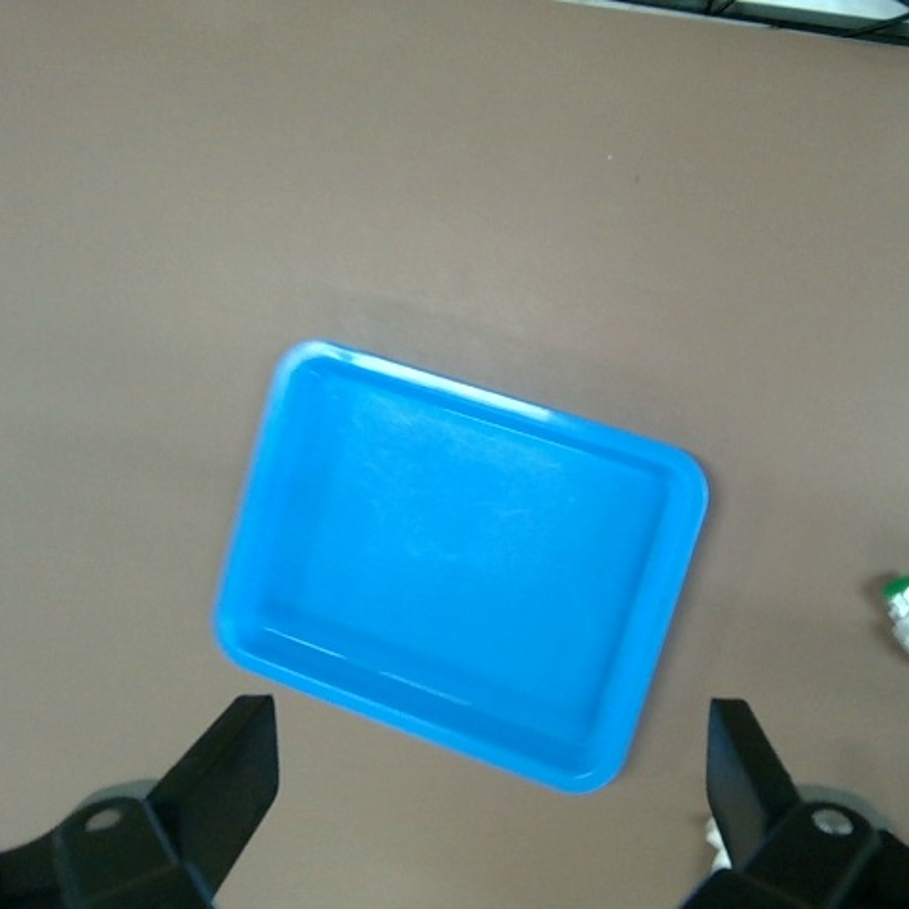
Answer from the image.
Measured across, the blue tray at (x=459, y=563) comes to 329 millimetres.
